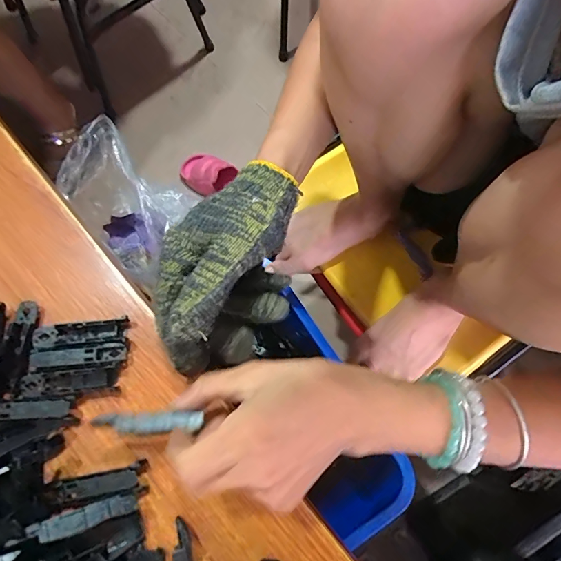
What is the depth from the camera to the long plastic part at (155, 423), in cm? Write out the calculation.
Edges: (93, 425), (205, 421)
Physical size across the view ≈ 6.5 cm
Apparent size = √((205 - 93)² + (425 - 421)²) = 112 px
Focal length ≈ 400 px
Depth = focal length · physical size / apparent size = 400 · 6.5 / 112 = 23.2 cm
